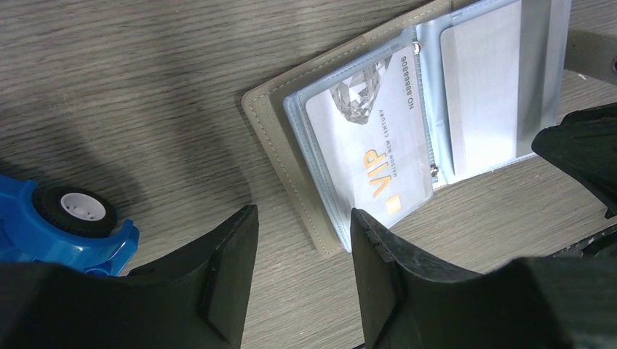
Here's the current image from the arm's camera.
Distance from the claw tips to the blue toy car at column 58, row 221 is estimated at 9.2 cm.
